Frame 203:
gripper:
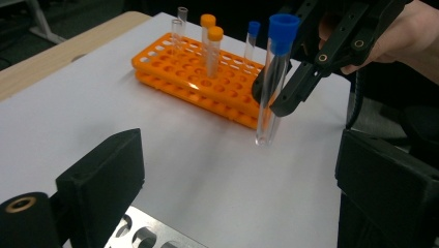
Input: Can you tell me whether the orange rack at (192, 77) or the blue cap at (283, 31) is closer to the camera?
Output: The blue cap
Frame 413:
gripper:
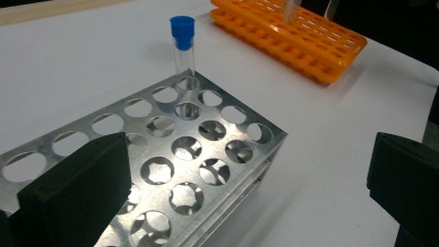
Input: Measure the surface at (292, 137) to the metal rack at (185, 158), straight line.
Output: 167 millimeters
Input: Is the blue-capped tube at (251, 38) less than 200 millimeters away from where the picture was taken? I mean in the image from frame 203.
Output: No
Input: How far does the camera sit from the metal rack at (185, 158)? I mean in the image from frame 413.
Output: 150 millimeters
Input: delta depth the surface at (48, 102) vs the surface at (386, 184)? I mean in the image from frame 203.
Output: 275 millimeters
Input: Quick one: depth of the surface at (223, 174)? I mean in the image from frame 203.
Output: 304 millimeters
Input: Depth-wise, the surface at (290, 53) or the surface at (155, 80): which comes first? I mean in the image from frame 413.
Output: The surface at (155, 80)
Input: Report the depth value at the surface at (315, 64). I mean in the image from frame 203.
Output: 149 millimeters
